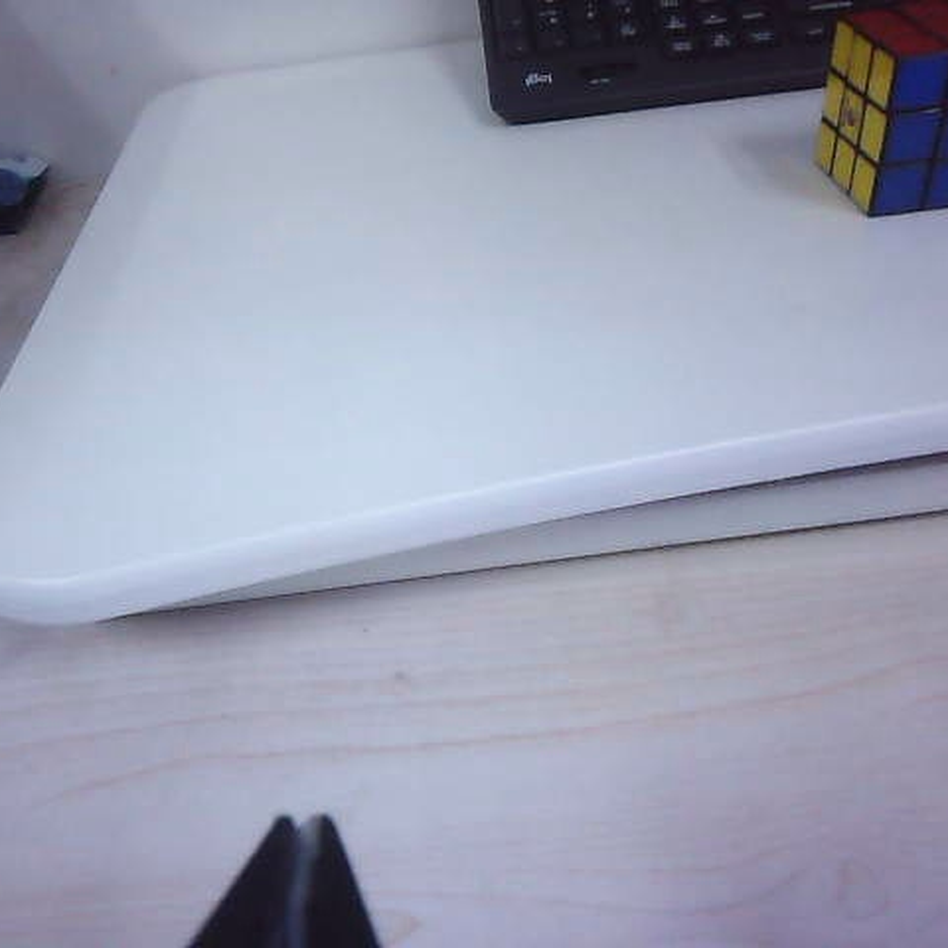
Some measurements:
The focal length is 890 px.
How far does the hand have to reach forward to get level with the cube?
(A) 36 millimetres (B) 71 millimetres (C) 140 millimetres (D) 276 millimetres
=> (D)
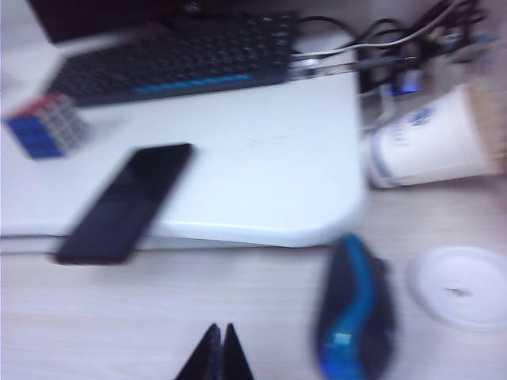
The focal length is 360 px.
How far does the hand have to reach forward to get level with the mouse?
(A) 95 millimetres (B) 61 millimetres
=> (B)
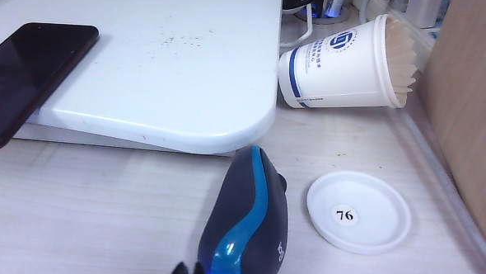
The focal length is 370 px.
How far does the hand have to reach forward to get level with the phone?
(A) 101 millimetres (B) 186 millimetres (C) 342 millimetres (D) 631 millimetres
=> (B)
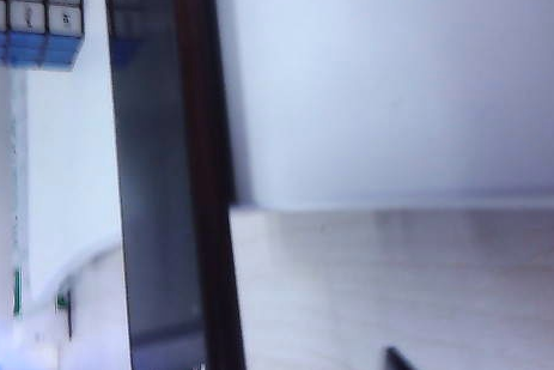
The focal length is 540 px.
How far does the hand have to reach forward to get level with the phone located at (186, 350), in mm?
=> 17 millimetres
